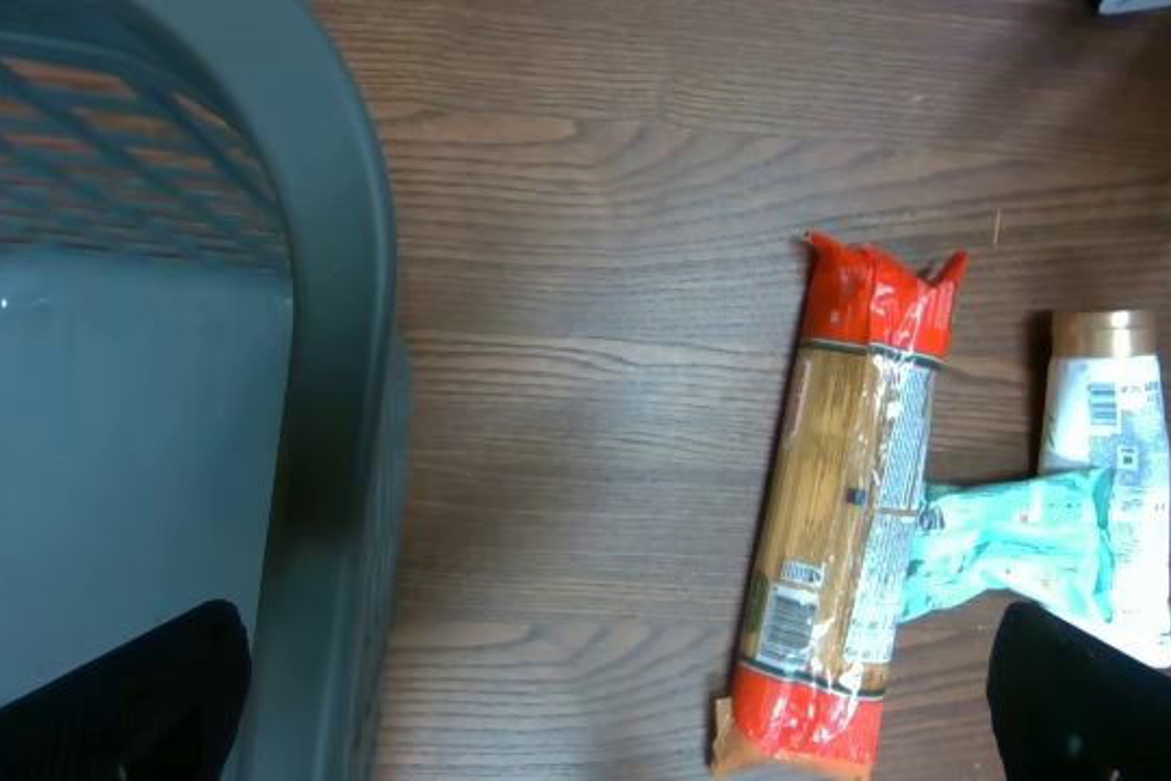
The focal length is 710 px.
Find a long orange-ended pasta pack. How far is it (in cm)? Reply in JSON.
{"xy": [801, 712], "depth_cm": 37.6}
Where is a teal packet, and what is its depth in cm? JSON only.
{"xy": [1011, 534], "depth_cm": 38.8}
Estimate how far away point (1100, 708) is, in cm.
6.6
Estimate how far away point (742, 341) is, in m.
0.405
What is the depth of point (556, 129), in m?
0.394
